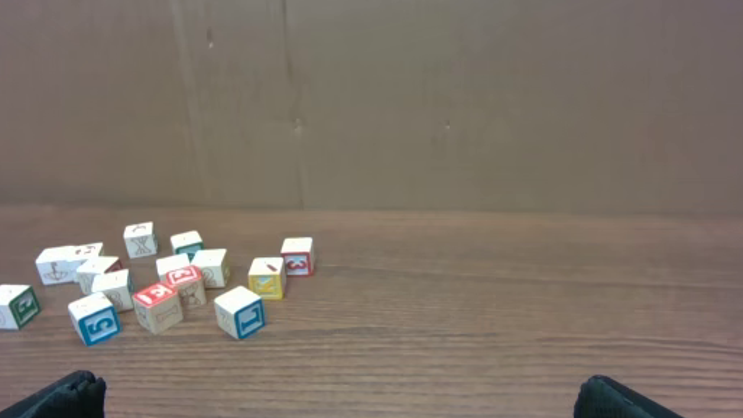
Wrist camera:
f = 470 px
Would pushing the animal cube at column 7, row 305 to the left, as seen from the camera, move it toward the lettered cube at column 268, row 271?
No.
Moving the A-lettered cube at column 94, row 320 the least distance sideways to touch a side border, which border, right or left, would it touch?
Left.
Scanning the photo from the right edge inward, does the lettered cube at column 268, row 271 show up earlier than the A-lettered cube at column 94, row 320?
Yes.
